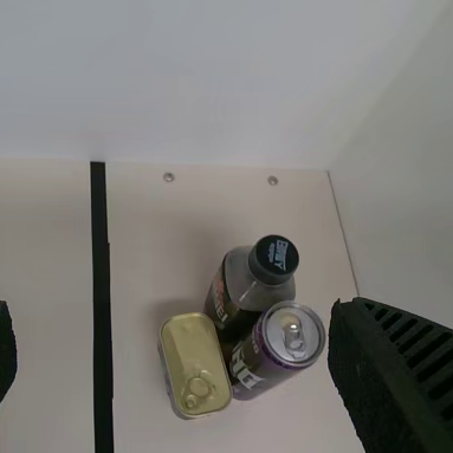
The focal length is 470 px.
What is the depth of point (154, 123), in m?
0.531
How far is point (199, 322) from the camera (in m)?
0.470
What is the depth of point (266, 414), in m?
0.497
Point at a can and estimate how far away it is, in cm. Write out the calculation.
Pixel: (284, 342)
Endpoints: (256, 323), (288, 377)
Apparent size = sqrt((288 - 256)^2 + (377 - 323)^2) = 63 px
Actual size: about 5.2 cm
Depth = focal length * actual size / apparent size = 470 * 5.2 / 63 = 38.8 cm
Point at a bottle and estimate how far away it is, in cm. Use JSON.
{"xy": [253, 278], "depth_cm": 39.7}
